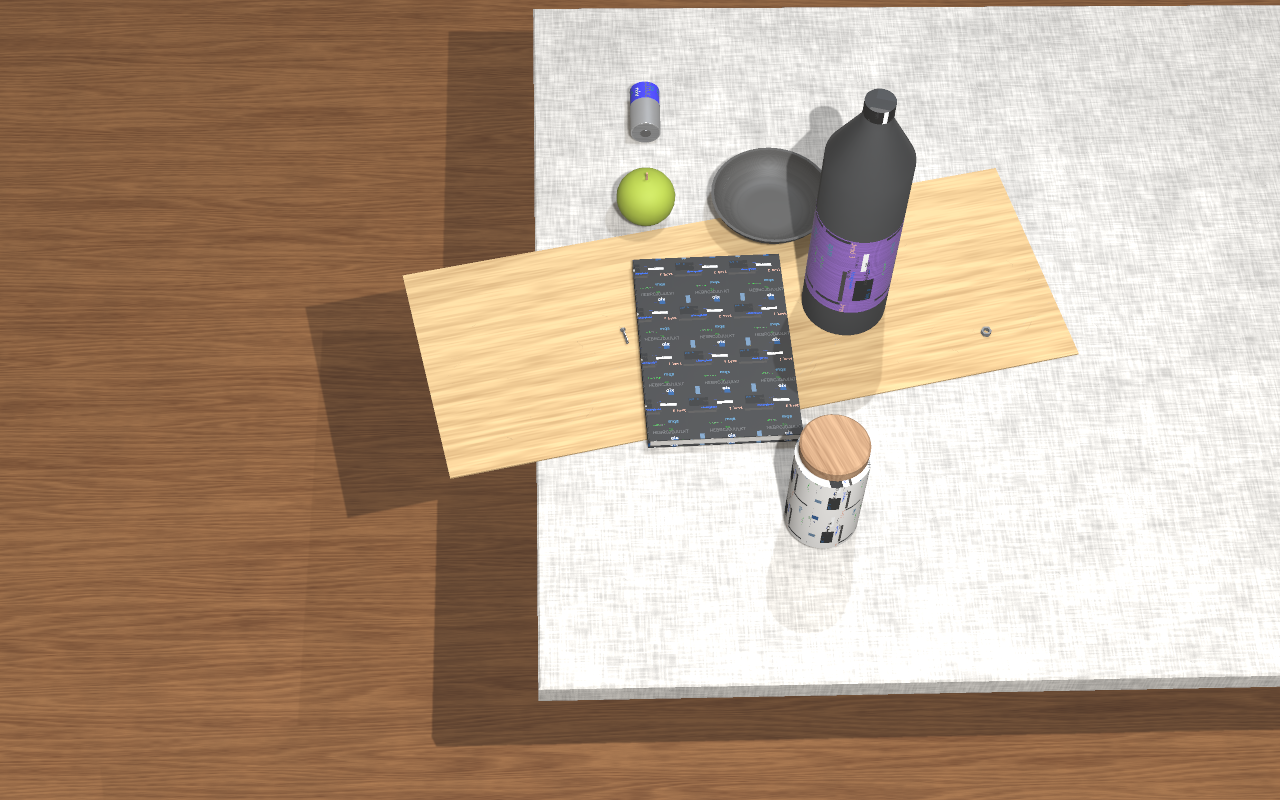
| closest between the jar at pixel (828, 481) and the bowl at pixel (767, 195) | the jar |
| farther-by point (408, 641) vs the bottle at pixel (858, 219) | 0.9 m |
| extra camera distance point (778, 713) compared to the battery at pixel (645, 112) | 0.5 m |
| point (241, 349) camera range | 3.1 m |
| Distance (the bottle at pixel (858, 219), the battery at pixel (645, 112)) | 0.4 m |
| distance from camera to point (653, 275) | 2.1 m |
| dist point (241, 349) to the jar at pixel (828, 481) | 1.4 m |
| camera range to point (695, 76) | 2.3 m |
